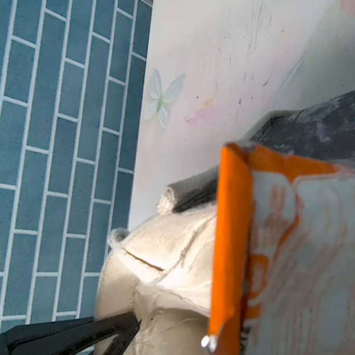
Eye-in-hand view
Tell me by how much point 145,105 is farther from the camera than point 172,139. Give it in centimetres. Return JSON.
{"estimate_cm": 8.6}
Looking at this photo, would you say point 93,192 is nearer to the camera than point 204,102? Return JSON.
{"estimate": false}
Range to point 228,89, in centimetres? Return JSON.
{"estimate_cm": 47.8}
